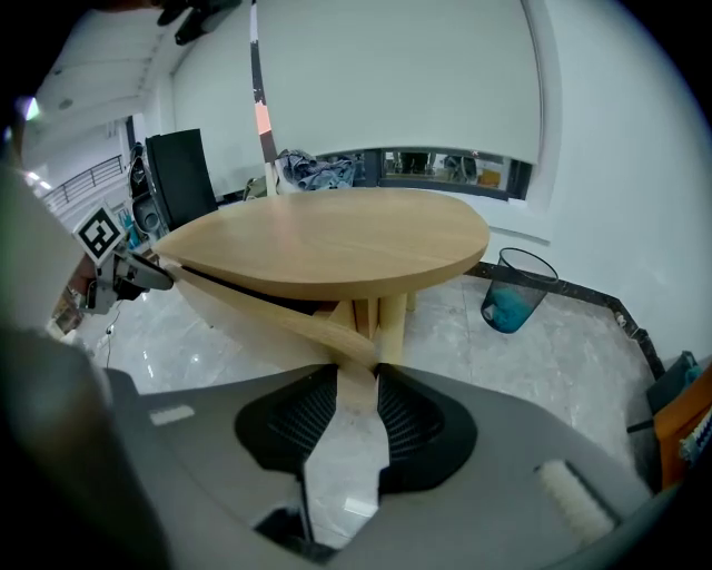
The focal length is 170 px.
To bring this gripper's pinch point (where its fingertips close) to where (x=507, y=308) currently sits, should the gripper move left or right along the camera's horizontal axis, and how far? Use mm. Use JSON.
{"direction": "right", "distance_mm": 538}

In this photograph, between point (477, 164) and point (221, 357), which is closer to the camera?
point (221, 357)

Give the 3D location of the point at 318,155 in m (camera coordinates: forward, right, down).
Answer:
(0.944, -0.273, -0.843)

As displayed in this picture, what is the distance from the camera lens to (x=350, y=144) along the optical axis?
0.822 metres

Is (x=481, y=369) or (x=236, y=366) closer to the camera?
(x=481, y=369)

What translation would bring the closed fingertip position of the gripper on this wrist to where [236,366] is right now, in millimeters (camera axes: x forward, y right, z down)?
(375, -435, 253)

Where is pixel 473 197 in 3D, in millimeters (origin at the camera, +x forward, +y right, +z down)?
(729, 600, -444)

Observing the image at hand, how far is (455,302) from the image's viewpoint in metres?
0.674

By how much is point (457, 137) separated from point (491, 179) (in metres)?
0.479

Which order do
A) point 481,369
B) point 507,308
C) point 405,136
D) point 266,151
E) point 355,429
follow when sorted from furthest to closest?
1. point 266,151
2. point 405,136
3. point 507,308
4. point 481,369
5. point 355,429

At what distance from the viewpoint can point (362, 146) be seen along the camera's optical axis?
809 millimetres

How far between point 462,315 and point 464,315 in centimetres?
1.0

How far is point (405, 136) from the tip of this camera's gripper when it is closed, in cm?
101.9

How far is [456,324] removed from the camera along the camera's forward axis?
1.901 ft

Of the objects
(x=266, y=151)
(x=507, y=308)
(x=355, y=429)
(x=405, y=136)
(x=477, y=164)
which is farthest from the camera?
(x=266, y=151)

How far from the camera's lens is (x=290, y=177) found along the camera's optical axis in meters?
0.796

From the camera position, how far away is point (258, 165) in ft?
3.497

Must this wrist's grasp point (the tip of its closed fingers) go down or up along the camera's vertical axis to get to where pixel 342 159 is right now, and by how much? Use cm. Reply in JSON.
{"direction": "up", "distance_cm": 85.2}

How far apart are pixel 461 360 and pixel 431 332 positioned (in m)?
0.142

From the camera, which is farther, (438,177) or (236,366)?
(438,177)

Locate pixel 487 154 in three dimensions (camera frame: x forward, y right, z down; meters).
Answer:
(0.566, 0.615, -0.613)

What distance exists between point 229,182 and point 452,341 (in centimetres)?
212.1

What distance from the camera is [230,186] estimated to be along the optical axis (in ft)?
4.209

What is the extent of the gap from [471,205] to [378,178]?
573mm

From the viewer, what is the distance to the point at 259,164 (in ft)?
3.468

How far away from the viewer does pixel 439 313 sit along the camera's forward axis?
2.080 ft

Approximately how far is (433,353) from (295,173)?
1.073m
